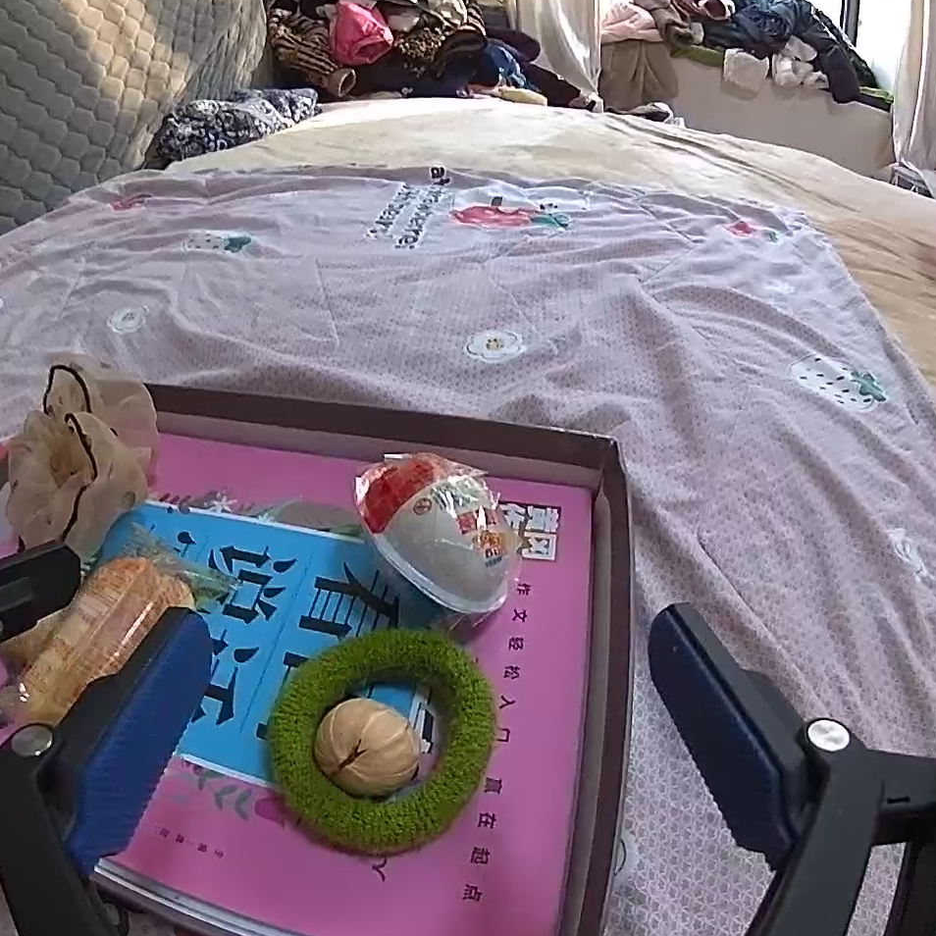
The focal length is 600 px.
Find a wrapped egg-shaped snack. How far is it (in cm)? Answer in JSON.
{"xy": [440, 539], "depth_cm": 20.7}
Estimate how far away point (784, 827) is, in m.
0.06
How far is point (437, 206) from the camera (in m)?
0.58
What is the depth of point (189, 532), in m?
0.26
